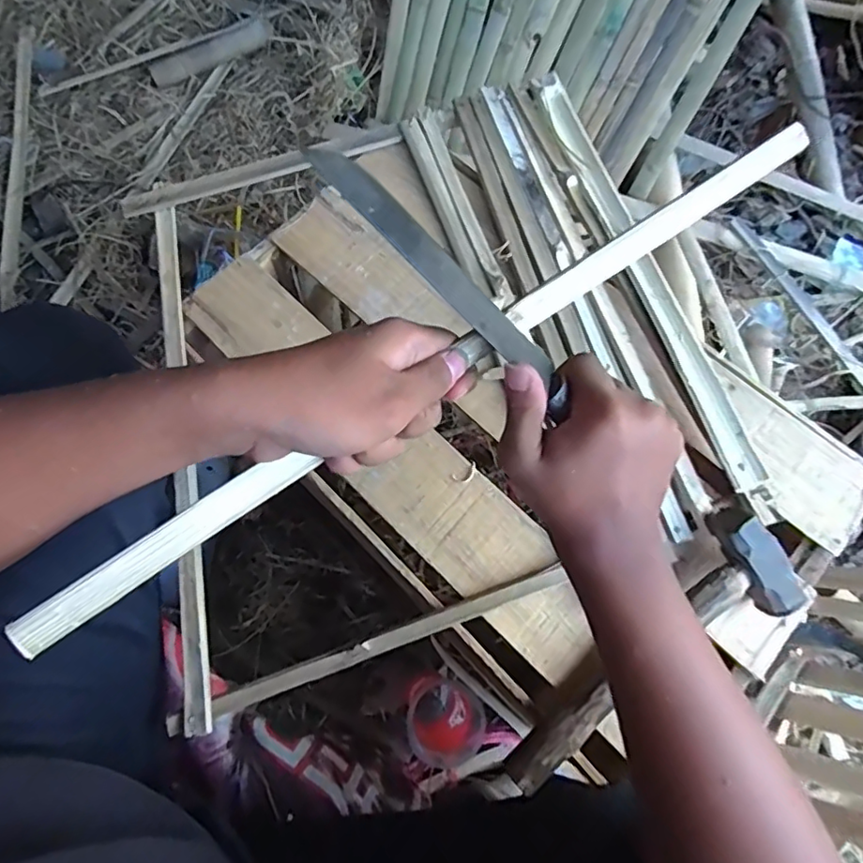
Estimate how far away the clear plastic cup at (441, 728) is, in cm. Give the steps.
Opposite edges: (439, 674), (439, 769)
True size ≈ 11.8 cm
Apparent size = 769 - 674 = 95 px
Focal length ≈ 560 px
Distance = focal length × true size / apparent size = 560 × 11.8 / 95 = 69.6 cm
